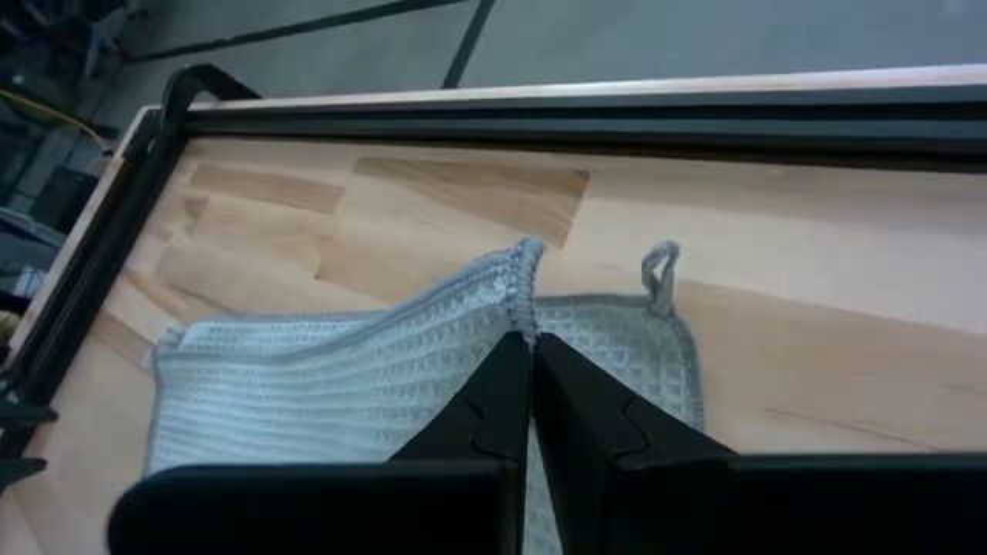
[INFO] the black frame rail @ <906, 128> depth value: 16.0 centimetres
[INFO] the black frame rail @ <906, 128> L/R of the gripper: right
[INFO] Hand cam up/down from the tool axis for the black frame rail @ <906, 128>: up
